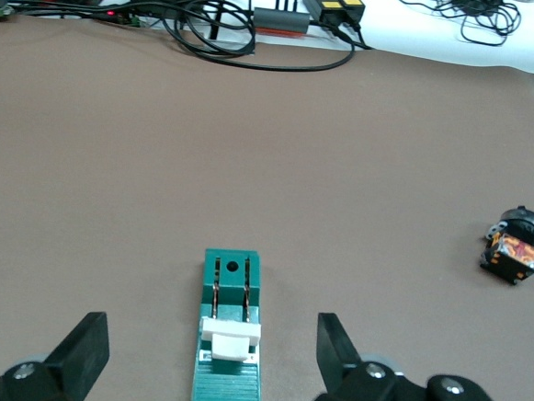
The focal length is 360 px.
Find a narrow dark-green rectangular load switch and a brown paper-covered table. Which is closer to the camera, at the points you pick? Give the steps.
Narrow dark-green rectangular load switch: at (228, 341), depth ≈ 22.0 cm
Brown paper-covered table: at (222, 162), depth ≈ 38.7 cm
Depths: 22.0 < 38.7
Answer: narrow dark-green rectangular load switch
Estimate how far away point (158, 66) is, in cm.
49.6
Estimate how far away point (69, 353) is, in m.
0.117
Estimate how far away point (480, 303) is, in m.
0.304
